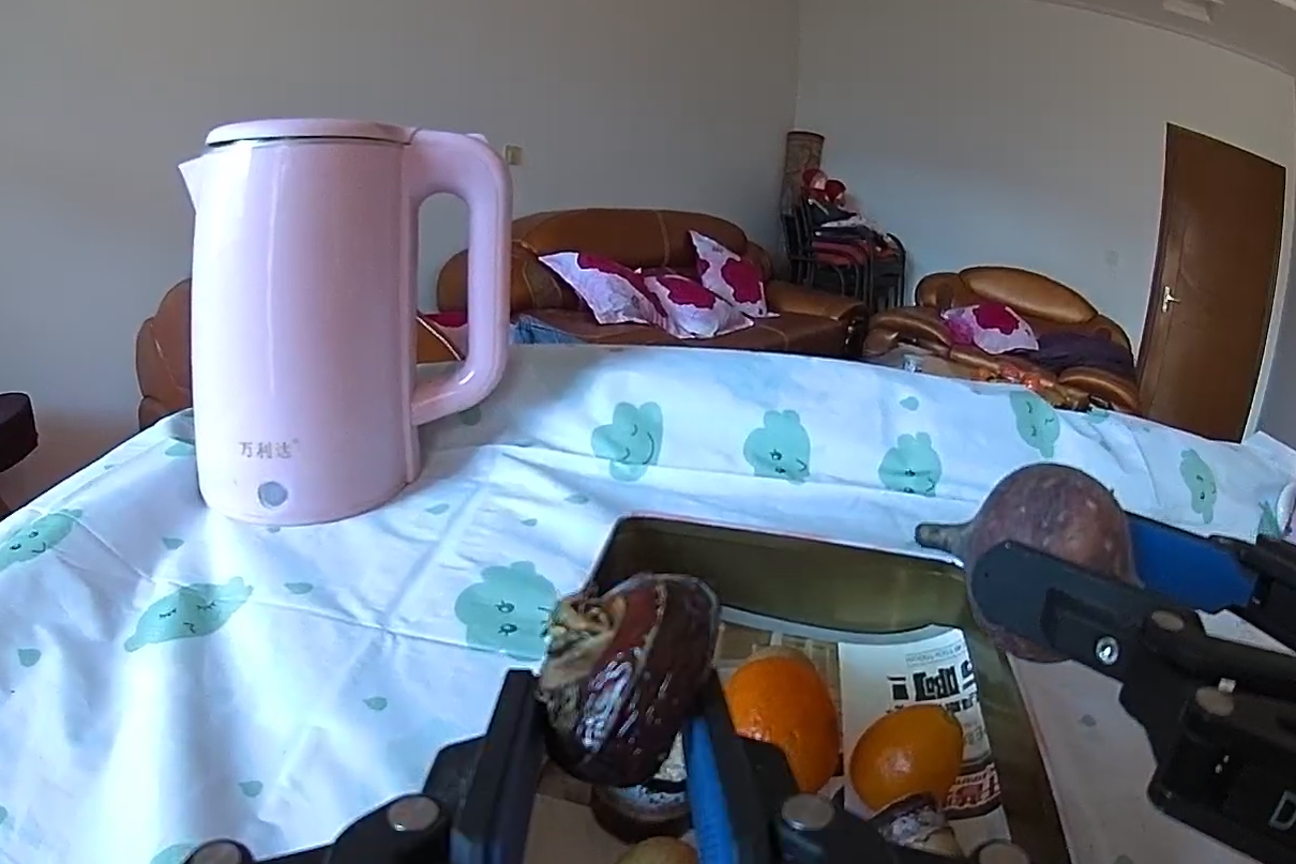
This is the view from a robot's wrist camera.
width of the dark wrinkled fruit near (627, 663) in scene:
3 centimetres
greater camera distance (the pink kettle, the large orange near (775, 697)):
the pink kettle
